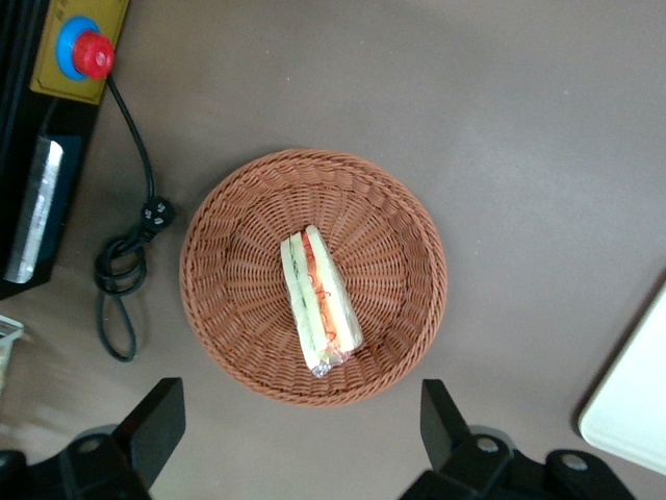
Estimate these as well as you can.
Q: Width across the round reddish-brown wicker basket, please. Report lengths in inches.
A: 11.4 inches
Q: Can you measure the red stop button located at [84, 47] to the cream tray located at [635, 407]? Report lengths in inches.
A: 28.9 inches
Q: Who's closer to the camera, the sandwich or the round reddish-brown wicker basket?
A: the sandwich
